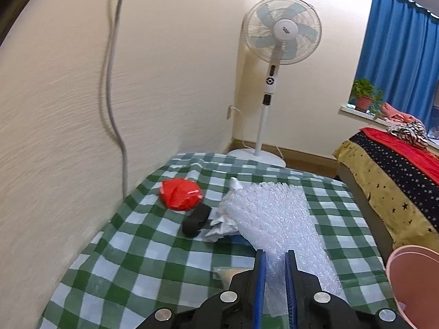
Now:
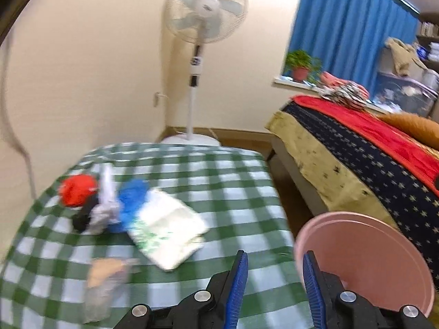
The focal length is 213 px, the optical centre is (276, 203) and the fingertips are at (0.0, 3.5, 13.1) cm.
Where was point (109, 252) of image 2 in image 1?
[231, 262]
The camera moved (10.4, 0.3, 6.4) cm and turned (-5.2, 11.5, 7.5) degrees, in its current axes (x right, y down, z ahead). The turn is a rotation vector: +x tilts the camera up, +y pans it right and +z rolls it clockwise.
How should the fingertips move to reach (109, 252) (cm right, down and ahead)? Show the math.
In image 1: (231, 262)
Lens distortion: too large to triangulate
Depth ≈ 20.2 cm
Right of the camera ≈ -21.0 cm
Down from the camera ≈ 6.2 cm
From the fingertips = (right, down, depth) - fingertips = (-21.0, 6.2, 20.2) - (0.0, 3.5, 13.1) = (-21.0, 2.7, 7.1) cm
Would the fingertips close on that exact spot? no
